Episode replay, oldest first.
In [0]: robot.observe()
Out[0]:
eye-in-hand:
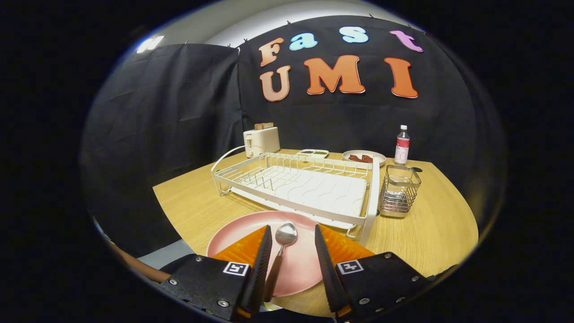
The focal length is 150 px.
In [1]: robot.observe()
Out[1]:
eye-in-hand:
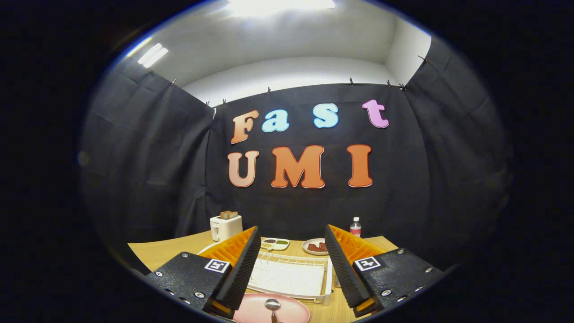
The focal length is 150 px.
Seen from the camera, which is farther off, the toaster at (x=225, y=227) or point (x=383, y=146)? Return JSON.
{"result": "point (x=383, y=146)"}
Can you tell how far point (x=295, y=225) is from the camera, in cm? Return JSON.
{"result_cm": 82.1}
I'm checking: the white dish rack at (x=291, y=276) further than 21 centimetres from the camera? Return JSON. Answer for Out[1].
{"result": true}
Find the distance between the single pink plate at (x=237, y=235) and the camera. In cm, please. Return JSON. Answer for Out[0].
{"result_cm": 21.6}
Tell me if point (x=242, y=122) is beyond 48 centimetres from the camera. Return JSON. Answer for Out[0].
{"result": true}
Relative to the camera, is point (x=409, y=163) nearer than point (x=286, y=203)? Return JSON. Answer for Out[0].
{"result": false}
